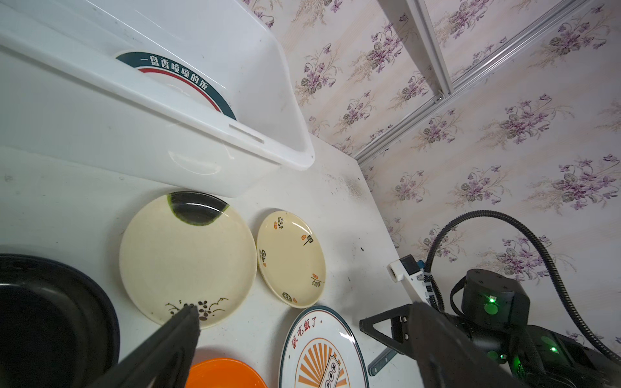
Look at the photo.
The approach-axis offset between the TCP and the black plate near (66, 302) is 2.1 inches.
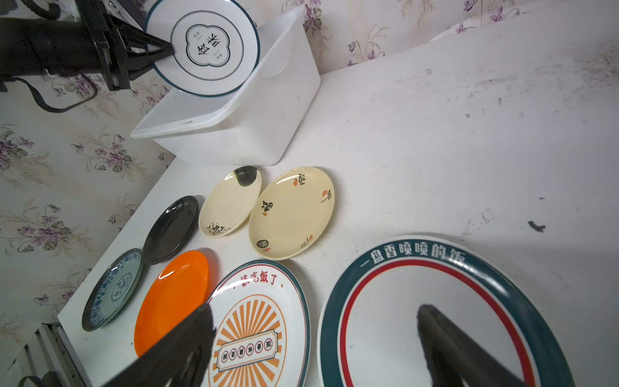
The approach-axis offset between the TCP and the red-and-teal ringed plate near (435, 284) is 3.3 inches.
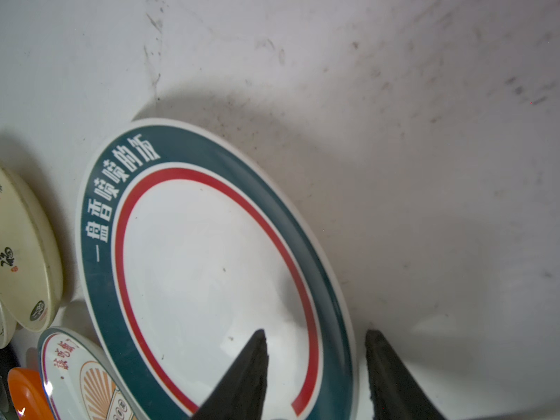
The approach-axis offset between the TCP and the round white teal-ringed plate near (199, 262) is 1.4 inches.
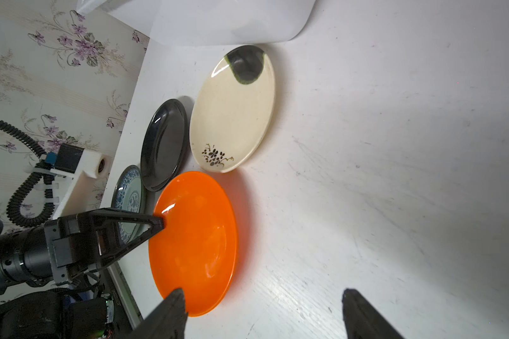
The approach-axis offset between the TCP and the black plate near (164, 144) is 11.9 inches.
